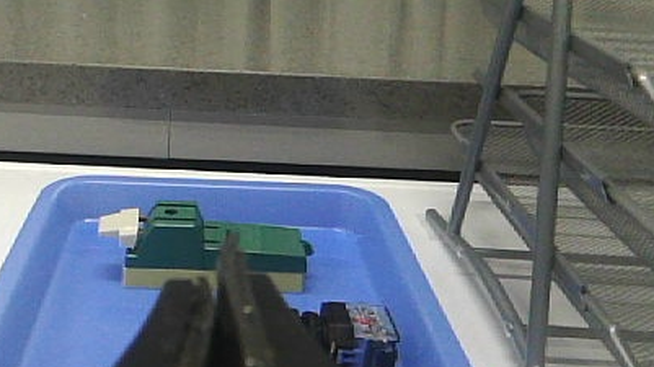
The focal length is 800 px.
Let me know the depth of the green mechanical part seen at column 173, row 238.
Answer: 52.2 centimeters
